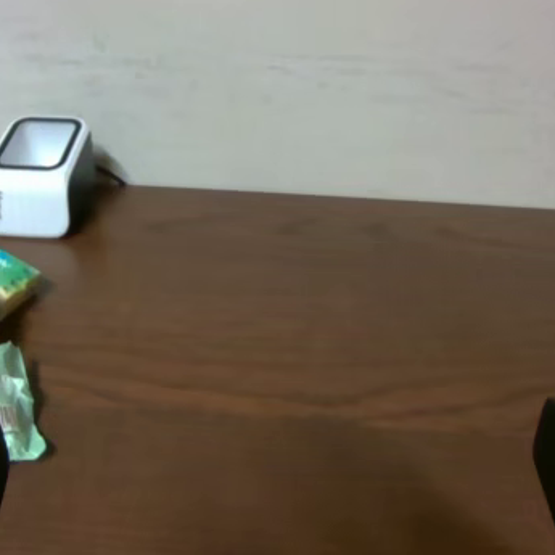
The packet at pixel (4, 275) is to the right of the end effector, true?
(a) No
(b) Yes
a
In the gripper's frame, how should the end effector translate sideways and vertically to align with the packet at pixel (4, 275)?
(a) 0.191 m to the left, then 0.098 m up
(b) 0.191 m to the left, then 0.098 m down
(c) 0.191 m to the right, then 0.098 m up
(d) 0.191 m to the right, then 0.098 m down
b
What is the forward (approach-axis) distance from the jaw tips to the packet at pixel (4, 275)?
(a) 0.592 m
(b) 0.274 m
b
